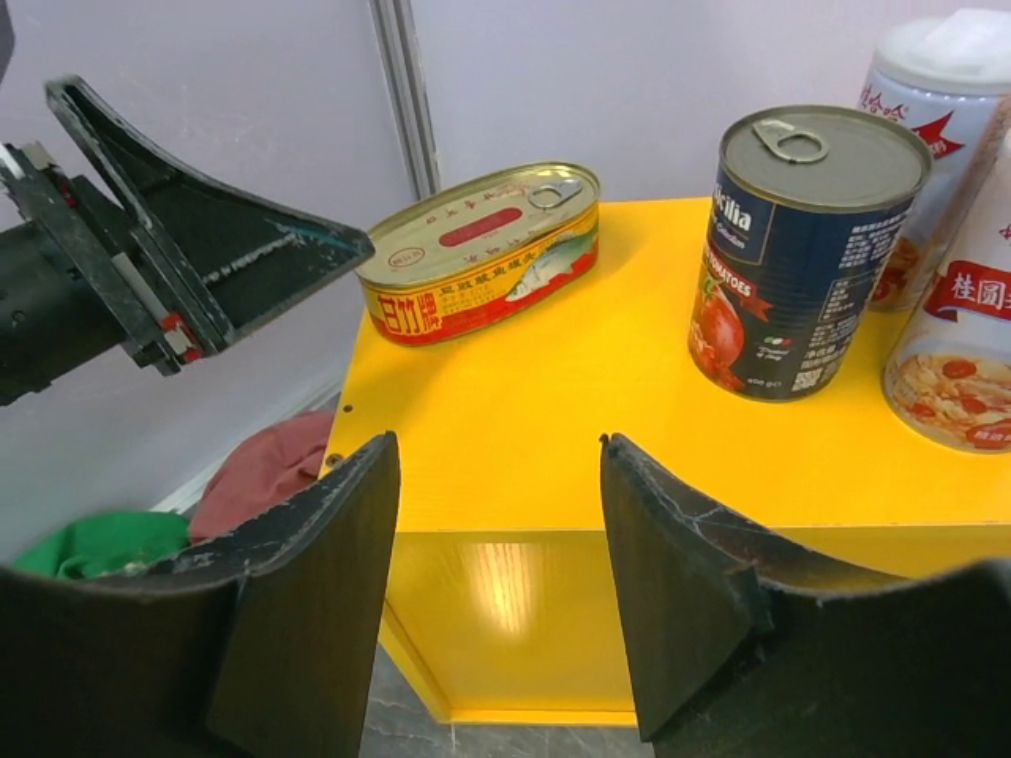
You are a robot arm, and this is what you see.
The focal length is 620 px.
Query: Judging by the image, how wide do you think the dark round can is? Tell me briefly.
Result: I'd say 6.9 centimeters.
Query: The dark round can: how long? Tell me briefly.
Result: Roughly 12.6 centimeters.
Query: Compute the real length of the tin at x=476, y=253. Tell me briefly.
Result: 13.3 centimeters end to end.
Query: need distance the tin at x=476, y=253 to the dark round can at x=819, y=182
Tell me briefly.
Result: Just about 16.1 centimeters.
